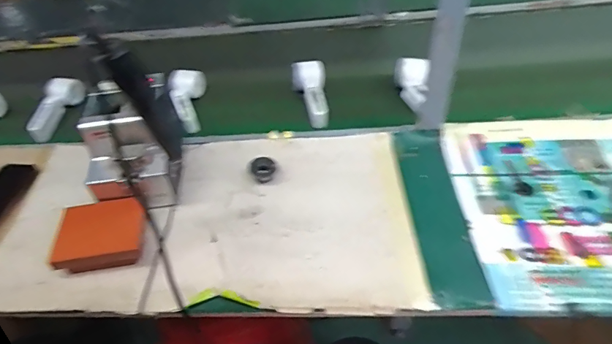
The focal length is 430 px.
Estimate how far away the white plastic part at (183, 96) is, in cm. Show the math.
Edges: (187, 69), (187, 133)
Actual size ≈ 13.4 cm
Size in the image = 133 - 69 = 64 px
Depth = focal length * actual size / size in the image = 430 * 13.4 / 64 = 90.0 cm
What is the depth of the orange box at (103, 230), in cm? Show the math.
Edges: (53, 240), (144, 239)
Actual size ≈ 13.9 cm
Size in the image = sqrt((144 - 53)^2 + (240 - 239)^2) = 91 px
Depth = focal length * actual size / size in the image = 430 * 13.9 / 91 = 65.7 cm
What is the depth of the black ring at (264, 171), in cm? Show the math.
Edges: (263, 156), (263, 183)
Actual size ≈ 4.6 cm
Size in the image = 183 - 156 = 27 px
Depth = focal length * actual size / size in the image = 430 * 4.6 / 27 = 73.3 cm
